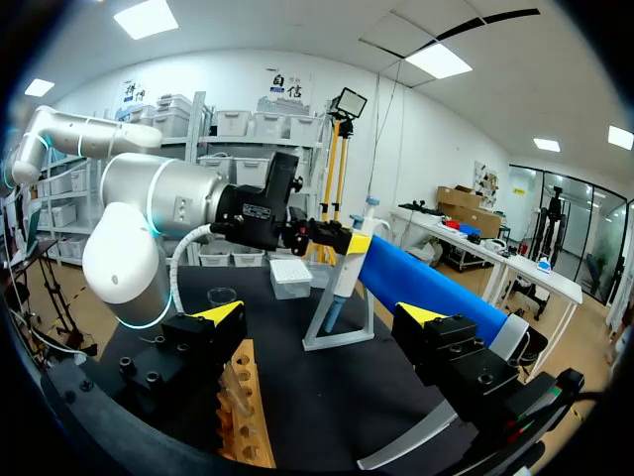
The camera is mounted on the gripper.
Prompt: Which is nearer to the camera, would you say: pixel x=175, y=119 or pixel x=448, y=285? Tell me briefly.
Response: The nearer one is pixel x=448, y=285.

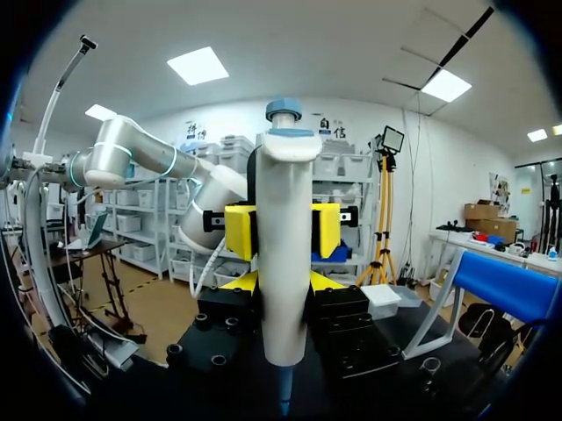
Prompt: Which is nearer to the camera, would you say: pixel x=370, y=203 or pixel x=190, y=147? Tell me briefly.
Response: The nearer one is pixel x=370, y=203.

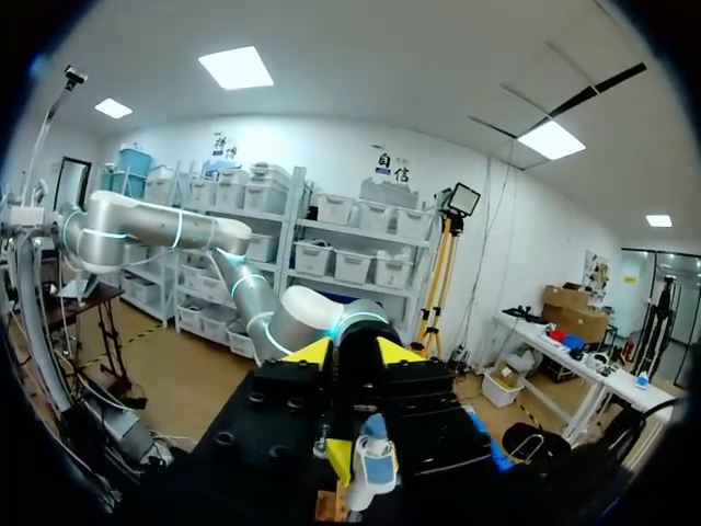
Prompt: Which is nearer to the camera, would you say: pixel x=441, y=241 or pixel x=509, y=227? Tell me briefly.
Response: The nearer one is pixel x=441, y=241.

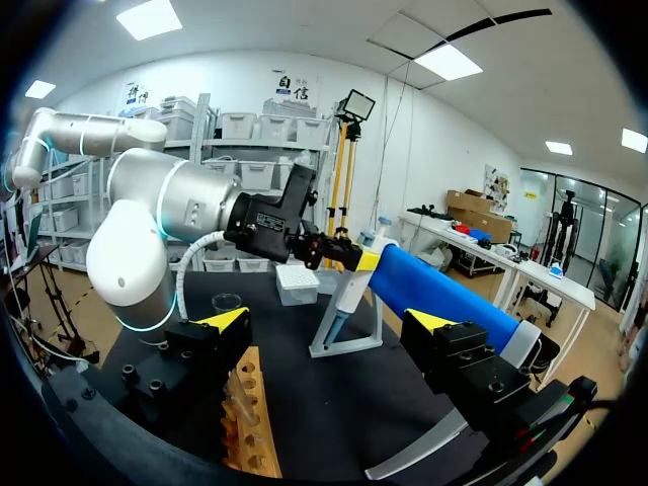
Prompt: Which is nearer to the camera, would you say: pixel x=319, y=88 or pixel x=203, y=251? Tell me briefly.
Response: The nearer one is pixel x=203, y=251.

